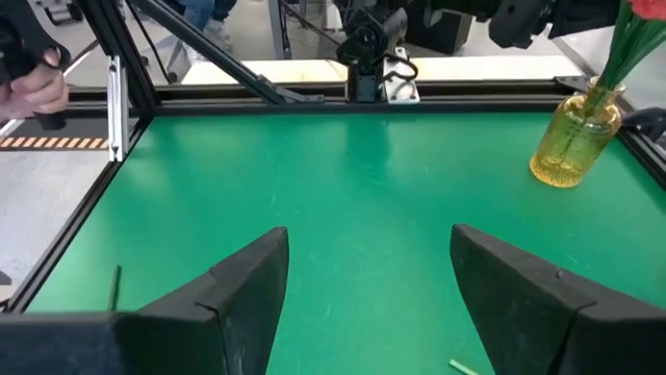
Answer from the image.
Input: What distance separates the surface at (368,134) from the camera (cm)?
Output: 51.9 cm
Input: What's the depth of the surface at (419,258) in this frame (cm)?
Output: 36.9 cm
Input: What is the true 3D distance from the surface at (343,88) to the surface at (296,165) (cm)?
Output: 18.7 cm
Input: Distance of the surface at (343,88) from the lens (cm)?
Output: 58.2 cm
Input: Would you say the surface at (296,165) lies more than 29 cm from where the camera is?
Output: Yes
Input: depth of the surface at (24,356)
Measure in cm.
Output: 3.4 cm
